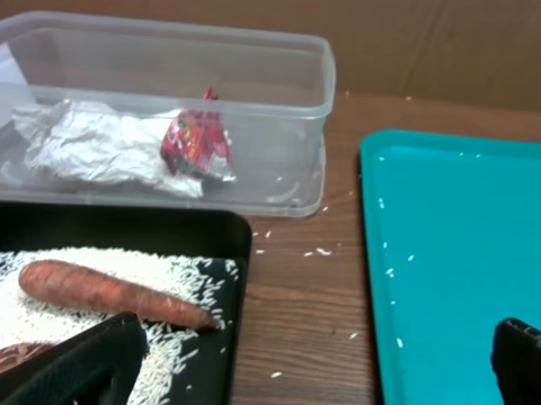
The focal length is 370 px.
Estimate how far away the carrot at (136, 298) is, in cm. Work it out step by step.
Real size ≈ 11.6 cm
Edge pixels: (19, 275), (207, 312)
Size in the image = √((207 - 19)² + (312 - 275)²) = 192 px
Distance from the camera = focal length × real size / size in the image = 370 × 11.6 / 192 = 22.4 cm
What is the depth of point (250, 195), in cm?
33.3
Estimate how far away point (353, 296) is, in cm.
26.6
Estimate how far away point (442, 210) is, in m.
0.35
